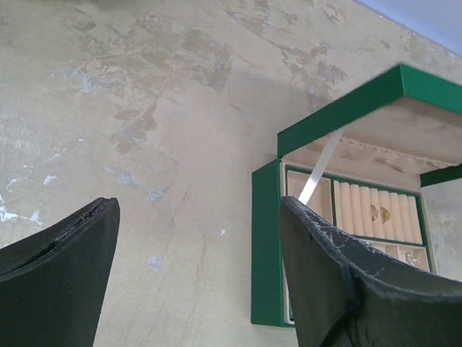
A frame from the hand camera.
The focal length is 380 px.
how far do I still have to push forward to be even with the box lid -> 148 mm
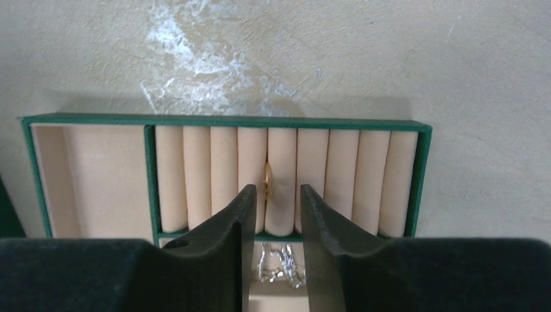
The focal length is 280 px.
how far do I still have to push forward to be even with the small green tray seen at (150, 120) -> 26 mm
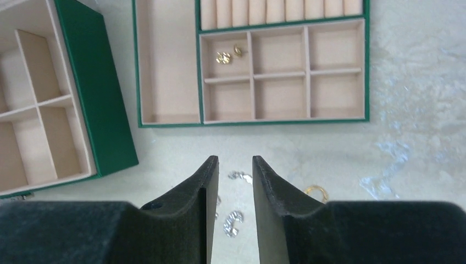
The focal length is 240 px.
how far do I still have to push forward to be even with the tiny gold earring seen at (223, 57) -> 124 mm
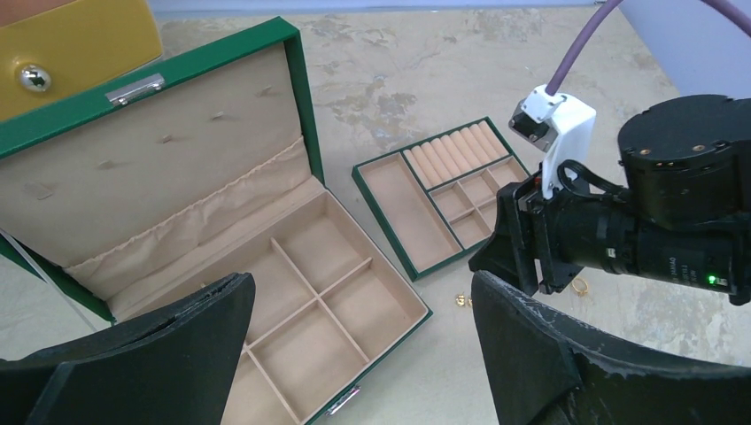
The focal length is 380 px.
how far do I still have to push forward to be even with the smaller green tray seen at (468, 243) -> 210 mm
